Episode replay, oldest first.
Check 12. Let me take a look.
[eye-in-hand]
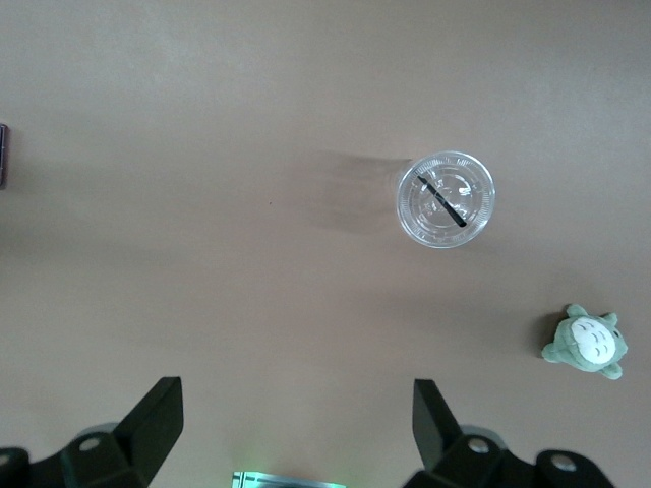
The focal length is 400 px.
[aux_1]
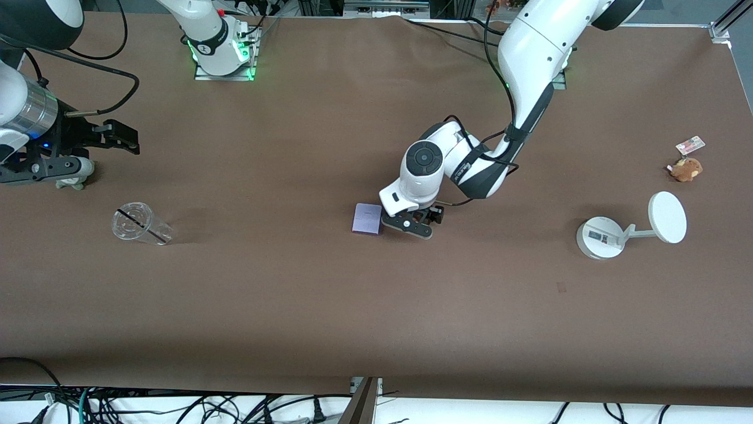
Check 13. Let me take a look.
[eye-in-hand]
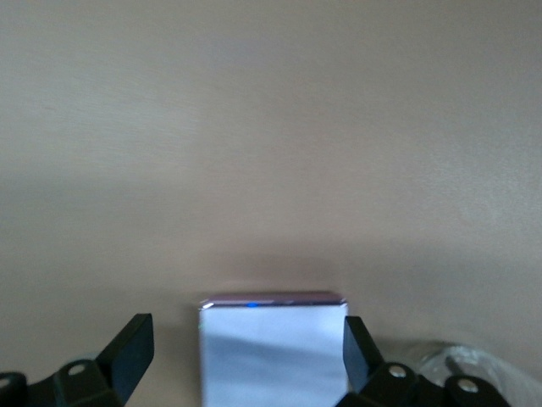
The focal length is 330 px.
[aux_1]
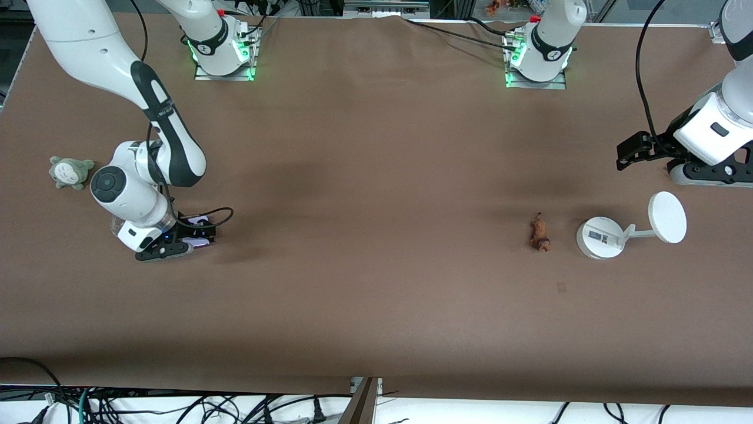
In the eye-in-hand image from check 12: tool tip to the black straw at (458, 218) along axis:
20 centimetres
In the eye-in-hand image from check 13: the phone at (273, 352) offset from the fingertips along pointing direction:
1 centimetre
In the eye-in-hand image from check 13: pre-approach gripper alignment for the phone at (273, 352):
1 centimetre right / 2 centimetres down
